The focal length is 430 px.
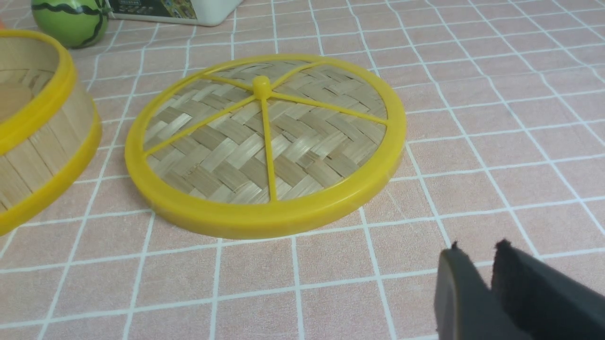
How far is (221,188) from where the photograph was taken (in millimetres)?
300

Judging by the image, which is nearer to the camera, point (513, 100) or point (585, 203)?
point (585, 203)

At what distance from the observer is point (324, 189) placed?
293 millimetres

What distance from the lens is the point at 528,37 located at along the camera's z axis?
18.05 inches

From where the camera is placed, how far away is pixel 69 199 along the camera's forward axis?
33.7cm

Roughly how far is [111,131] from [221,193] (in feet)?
0.544

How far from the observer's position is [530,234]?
27.6 cm

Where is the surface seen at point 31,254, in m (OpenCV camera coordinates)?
(-0.190, 0.057, 0.301)

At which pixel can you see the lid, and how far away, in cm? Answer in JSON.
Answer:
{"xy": [264, 142], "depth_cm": 32.4}

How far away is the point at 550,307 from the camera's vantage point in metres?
0.092

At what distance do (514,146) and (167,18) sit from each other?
17.21 inches

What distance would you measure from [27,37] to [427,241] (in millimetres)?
375

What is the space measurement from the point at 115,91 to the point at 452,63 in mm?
348

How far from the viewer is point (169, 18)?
0.547 meters

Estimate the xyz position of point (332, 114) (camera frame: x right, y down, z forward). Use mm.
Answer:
(23, -48, 345)

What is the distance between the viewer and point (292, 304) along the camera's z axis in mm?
254

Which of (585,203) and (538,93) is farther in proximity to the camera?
(538,93)
